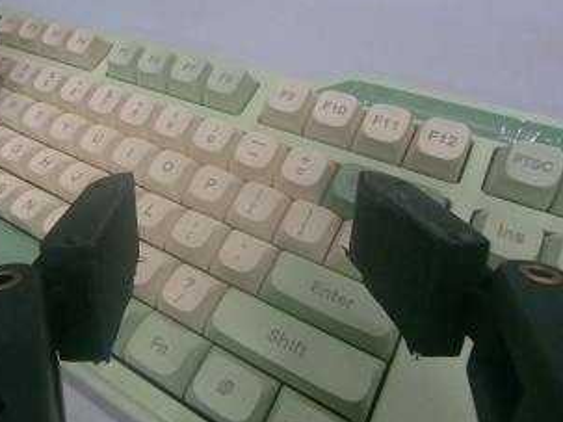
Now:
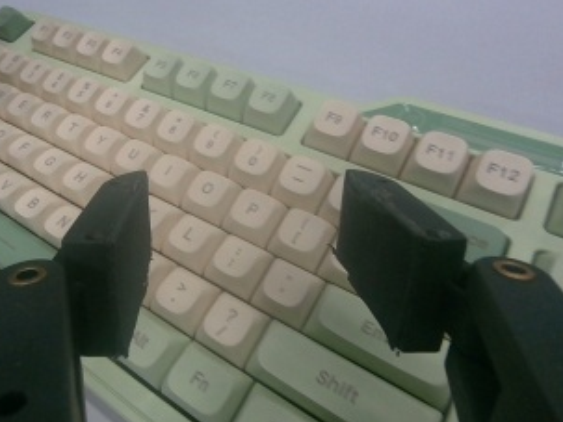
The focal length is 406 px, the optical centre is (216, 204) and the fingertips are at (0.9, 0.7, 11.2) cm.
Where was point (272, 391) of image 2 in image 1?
[226, 351]
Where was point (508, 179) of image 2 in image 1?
[447, 145]
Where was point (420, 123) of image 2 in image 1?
[370, 98]
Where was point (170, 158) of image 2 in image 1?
[131, 140]
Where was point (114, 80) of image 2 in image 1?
[79, 69]
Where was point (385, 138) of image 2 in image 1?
[335, 112]
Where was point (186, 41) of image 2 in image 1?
[147, 27]
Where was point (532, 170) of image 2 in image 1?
[470, 136]
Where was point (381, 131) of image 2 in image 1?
[331, 105]
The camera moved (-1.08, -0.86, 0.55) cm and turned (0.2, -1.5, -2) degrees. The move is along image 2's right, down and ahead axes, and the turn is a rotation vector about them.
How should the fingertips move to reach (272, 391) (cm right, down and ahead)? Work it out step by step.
Same point in image 1: (226, 351)
Lens distortion: small
Corrected for the turn = (226, 351) rotated by (-0.2, 1.5, 2) degrees = (231, 353)
Disparity in x = 231 − 272 = -41 px
Pixels from centre = 231 − 216 = 15 px
Depth = (focal length × move right − pixels from centre × move ahead) / disparity = (406 × (-1.08) − 15 × 0.55) / (-41) = (-438.48 − 8.25) / (-41) = -446.73 / (-41) = 10.9 cm
Right of the camera = (x − centre x) × depth / focal length = (272 − 216) × 10.9 / 406 = 1.5 cm
Down from the camera = (y − centre y) × depth / focal length = (391 − 204) × 10.9 / 406 = 5.0 cm
From the fingertips = (right, down, depth) − fingertips = (1.5, 5.0, 10.9) − (0.9, 0.7, 11.2) = (0.6, 4.3, -0.3) cm
Between the fingers? no
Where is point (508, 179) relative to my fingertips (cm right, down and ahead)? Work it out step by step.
Same point in image 1: (447, 145)
Lens distortion: small
Corrected for the turn = (447, 145) rotated by (-0.2, 1.5, 2) degrees = (463, 154)
Disparity in x = 463 − 508 = -45 px
Pixels from centre = 463 − 216 = 247 px
Depth = (focal length × move right − pixels from centre × move ahead) / disparity = (406 × (-1.08) − 247 × 0.55) / (-45) = (-438.48 − 135.85) / (-45) = -574.33 / (-45) = 12.8 cm
Right of the camera = (x − centre x) × depth / focal length = (508 − 216) × 12.8 / 406 = 9.2 cm
Down from the camera = (y − centre y) × depth / focal length = (179 − 204) × 12.8 / 406 = -0.8 cm
From the fingertips = (right, down, depth) − fingertips = (9.2, -0.8, 12.8) − (0.9, 0.7, 11.2) = (8.3, -1.5, 1.6) cm
Between the fingers? no
